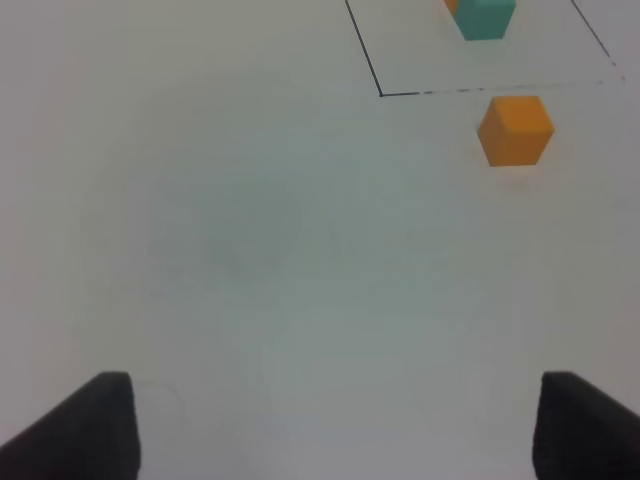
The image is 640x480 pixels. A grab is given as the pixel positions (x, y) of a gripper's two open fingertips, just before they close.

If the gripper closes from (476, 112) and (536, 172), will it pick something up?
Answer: Yes

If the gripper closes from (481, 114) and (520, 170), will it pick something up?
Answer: Yes

